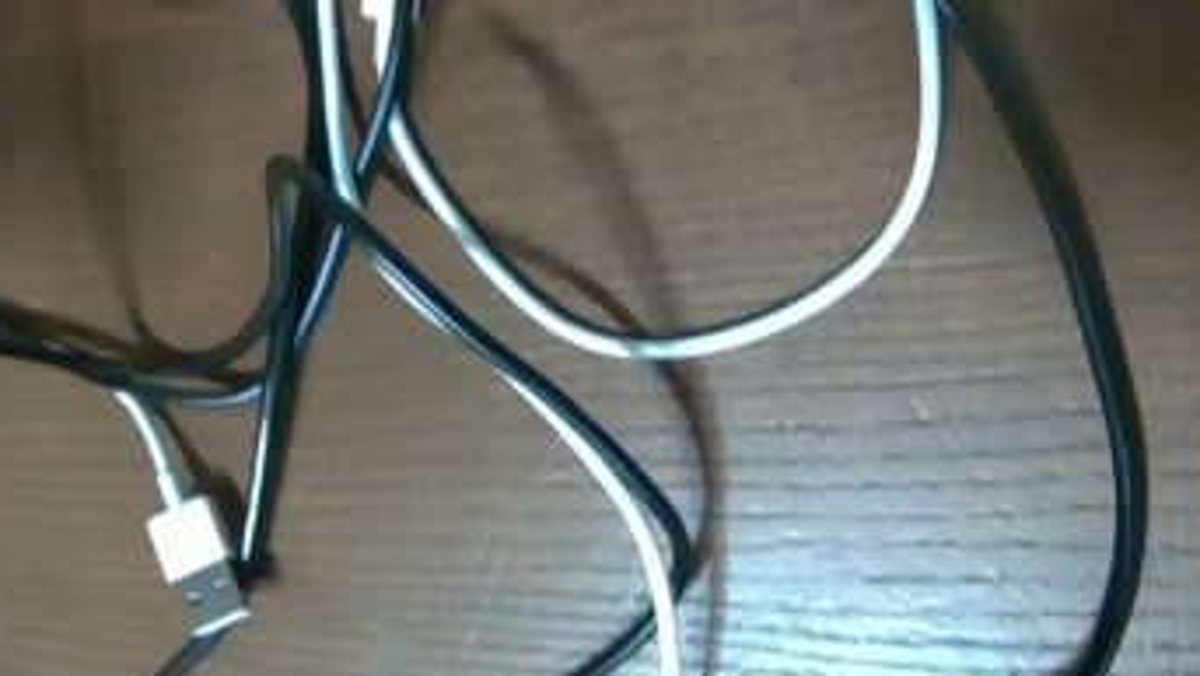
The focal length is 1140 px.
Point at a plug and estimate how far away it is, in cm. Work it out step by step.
Location: (183, 527)
Edges: (178, 506), (219, 629)
Size in pixels = √((219 - 178)² + (629 - 506)²) = 130 px
Real size ≈ 2.7 cm
Distance from the camera = focal length · real size / size in pixels = 1140 · 2.7 / 130 = 23.7 cm
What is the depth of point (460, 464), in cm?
21.6
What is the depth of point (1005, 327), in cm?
17.8
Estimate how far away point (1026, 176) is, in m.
0.17
